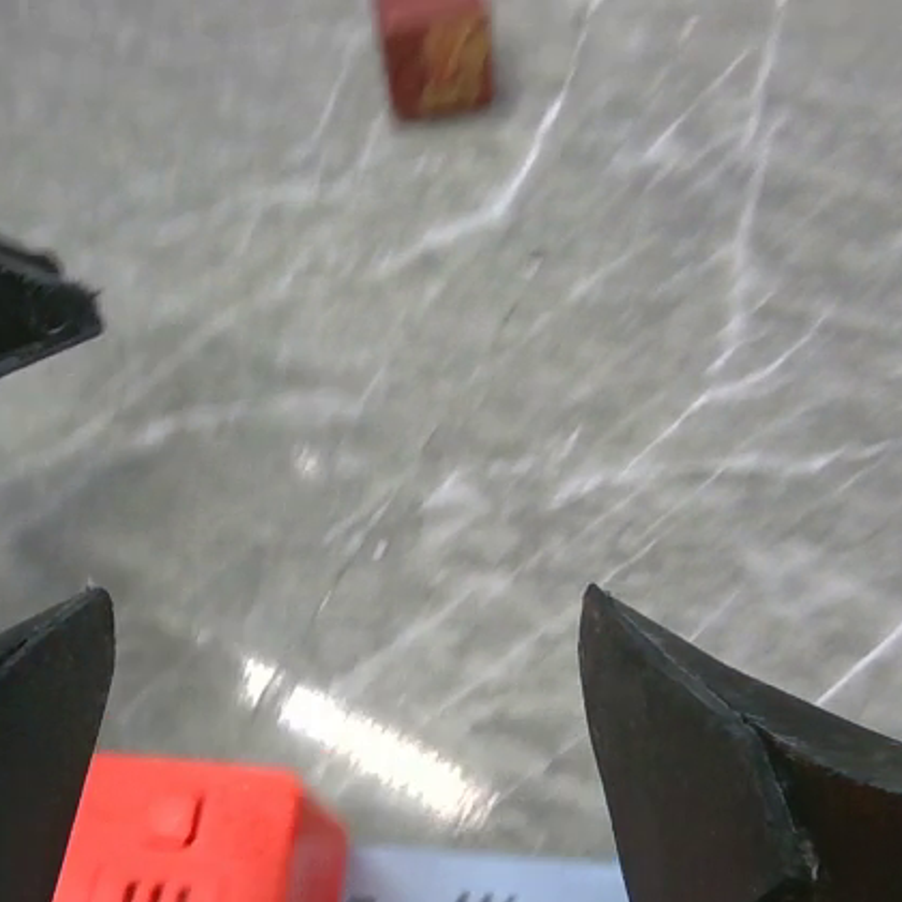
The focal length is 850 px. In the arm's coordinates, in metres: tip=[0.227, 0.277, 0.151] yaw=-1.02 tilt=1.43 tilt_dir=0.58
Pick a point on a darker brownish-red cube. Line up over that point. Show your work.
Darker brownish-red cube: at (437, 39)
Going straight down, the gripper lands at: (442, 802)
Error right in the image ≈ 0.017 m
Error up in the image ≈ 0.354 m
Image right, in the arm's axes = (cos(yaw), sin(yaw)) = (cos(-1.02), sin(-1.02)) = (0.523, -0.852)
Image up, in the arm's axes = (-sin(yaw), cos(yaw)) = (0.852, 0.523)
Move = error right × image right + error up × image up = 0.017 × (0.523, -0.852) + 0.354 × (0.852, 0.523) = (0.310, 0.171) m
Target = tip + move = (0.227, 0.277) + (0.310, 0.171) = (0.537, 0.448) m
Distance to move = √(0.310² + 0.171²) = 0.354 m
Lined up before moving (within 0.02 m)? 0.354 ≥ 0.02, so no
